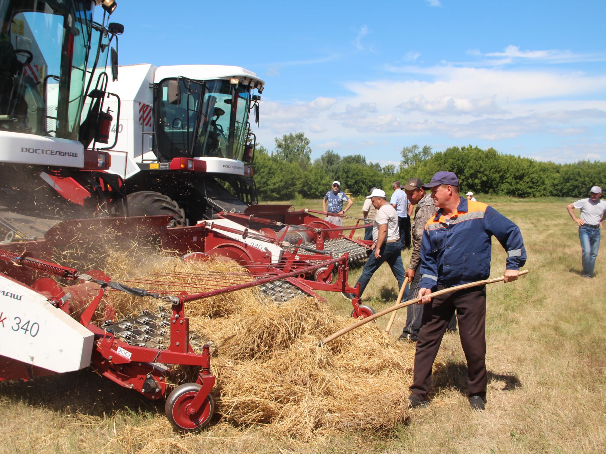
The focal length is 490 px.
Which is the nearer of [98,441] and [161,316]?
[98,441]

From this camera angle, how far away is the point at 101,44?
19.7 feet

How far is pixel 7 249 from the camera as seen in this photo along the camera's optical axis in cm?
384

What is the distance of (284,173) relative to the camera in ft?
156

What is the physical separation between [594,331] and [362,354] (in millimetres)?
3215

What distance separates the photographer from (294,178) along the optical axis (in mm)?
50131

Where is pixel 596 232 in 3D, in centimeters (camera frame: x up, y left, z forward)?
(-10, -521, 869)

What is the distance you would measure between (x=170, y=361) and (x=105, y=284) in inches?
26.9

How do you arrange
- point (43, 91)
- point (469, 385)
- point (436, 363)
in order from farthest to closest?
1. point (43, 91)
2. point (436, 363)
3. point (469, 385)

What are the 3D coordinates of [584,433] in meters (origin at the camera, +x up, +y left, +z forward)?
(-1.38, -1.88, 3.26)

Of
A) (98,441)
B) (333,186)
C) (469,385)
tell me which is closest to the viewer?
(98,441)

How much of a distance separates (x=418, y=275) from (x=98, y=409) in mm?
3345

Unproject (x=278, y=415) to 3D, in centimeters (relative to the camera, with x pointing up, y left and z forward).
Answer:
(-128, 16, 332)

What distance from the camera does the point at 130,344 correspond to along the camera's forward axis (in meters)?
3.48

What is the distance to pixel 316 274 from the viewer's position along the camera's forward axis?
719 cm

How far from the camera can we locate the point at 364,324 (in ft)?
14.0

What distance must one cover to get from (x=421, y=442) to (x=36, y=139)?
4.58 m

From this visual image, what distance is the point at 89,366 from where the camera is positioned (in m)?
3.39

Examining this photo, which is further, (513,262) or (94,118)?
(94,118)

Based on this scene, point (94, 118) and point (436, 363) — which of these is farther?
point (94, 118)

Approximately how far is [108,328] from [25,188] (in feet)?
8.58

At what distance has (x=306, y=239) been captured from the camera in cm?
870

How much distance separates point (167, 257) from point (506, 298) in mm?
4922
